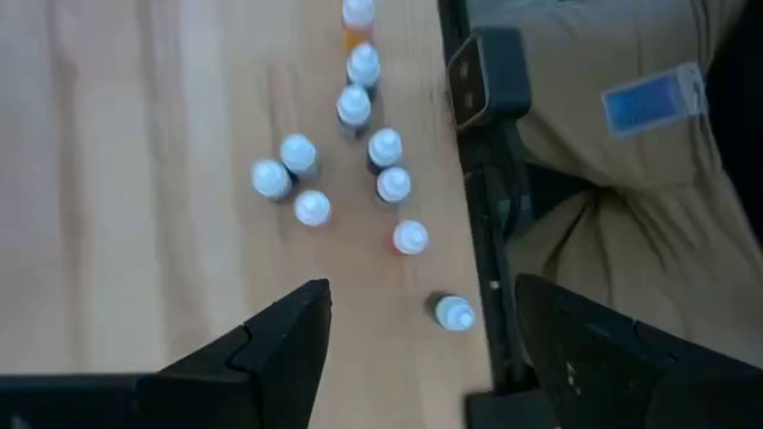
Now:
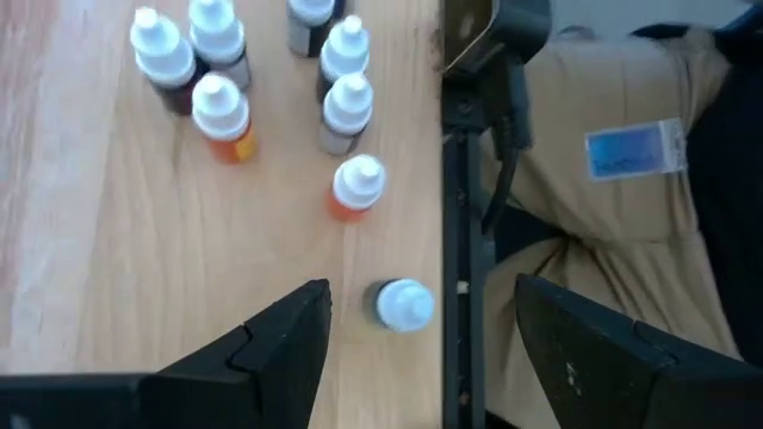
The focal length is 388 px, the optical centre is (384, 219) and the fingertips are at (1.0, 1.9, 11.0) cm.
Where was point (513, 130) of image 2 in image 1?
[514, 174]
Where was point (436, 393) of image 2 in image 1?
[487, 365]
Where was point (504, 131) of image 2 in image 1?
[508, 174]
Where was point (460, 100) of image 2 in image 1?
[474, 143]
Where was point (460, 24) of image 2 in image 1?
[464, 97]
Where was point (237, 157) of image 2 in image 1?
[324, 230]
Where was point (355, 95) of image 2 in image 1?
[399, 185]
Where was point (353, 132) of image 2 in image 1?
[398, 201]
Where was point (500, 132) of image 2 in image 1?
[505, 173]
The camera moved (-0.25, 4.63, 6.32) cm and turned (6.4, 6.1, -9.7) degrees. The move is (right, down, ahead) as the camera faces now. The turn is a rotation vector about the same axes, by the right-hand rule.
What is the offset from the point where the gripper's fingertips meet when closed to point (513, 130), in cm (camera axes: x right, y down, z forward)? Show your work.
Same point in image 1: (514, 174)
Lens distortion: small
Without the rotation = (514, 174) rotated by (-6.4, -6.1, 9.7) degrees = (471, 236)
Disparity in y = 236 − 130 = 106 px
Pixels from centre = 236 − 219 = 17 px
Depth = (focal length × move down − pixels from centre × move ahead) / disparity = (388 × 4.63 − 17 × 6.32) / 106 = (1796.44 − 107.44) / 106 = 1689 / 106 = 15.9 cm
Right of the camera = (x − centre x) × depth / focal length = (513 − 384) × 15.9 / 388 = 5.3 cm
Down from the camera = (y − centre y) × depth / focal length = (130 − 219) × 15.9 / 388 = -3.6 cm
From the fingertips = (right, down, depth) − fingertips = (5.3, -3.6, 15.9) − (1.0, 1.9, 11.0) = (4.3, -5.5, 4.9) cm
Between the fingers? no
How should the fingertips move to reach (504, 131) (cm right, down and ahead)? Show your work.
Same point in image 1: (508, 174)
Lens distortion: small
Without the rotation = (508, 174) rotated by (-6.4, -6.1, 9.7) degrees = (466, 235)
Disparity in y = 235 − 131 = 104 px
Pixels from centre = 235 − 219 = 16 px
Depth = (focal length × move down − pixels from centre × move ahead) / disparity = (388 × 4.63 − 16 × 6.32) / 104 = (1796.44 − 101.12) / 104 = 1695.32 / 104 = 16.3 cm
Right of the camera = (x − centre x) × depth / focal length = (504 − 384) × 16.3 / 388 = 5.0 cm
Down from the camera = (y − centre y) × depth / focal length = (131 − 219) × 16.3 / 388 = -3.7 cm
From the fingertips = (right, down, depth) − fingertips = (5.0, -3.7, 16.3) − (1.0, 1.9, 11.0) = (4.0, -5.6, 5.3) cm
Between the fingers? no
